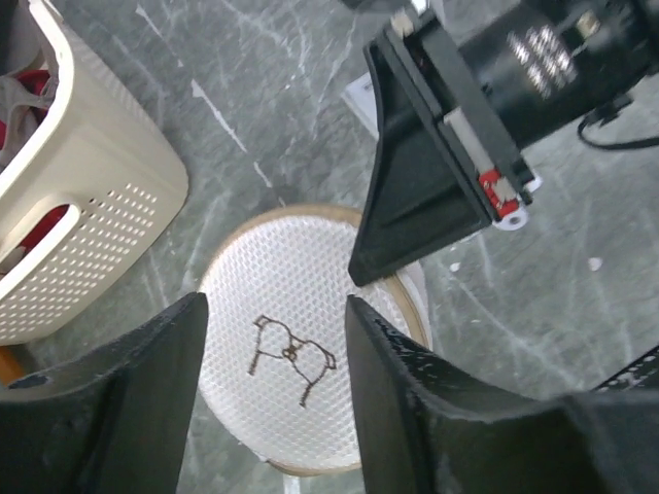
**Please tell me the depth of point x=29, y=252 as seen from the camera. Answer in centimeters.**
28.6 cm

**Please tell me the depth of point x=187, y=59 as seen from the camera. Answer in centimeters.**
44.0 cm

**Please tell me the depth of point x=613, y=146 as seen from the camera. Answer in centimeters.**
38.1 cm

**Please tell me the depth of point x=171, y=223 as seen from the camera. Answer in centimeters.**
41.1 cm

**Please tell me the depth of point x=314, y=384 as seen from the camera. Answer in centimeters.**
25.8 cm

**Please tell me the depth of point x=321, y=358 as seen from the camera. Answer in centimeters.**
25.6 cm

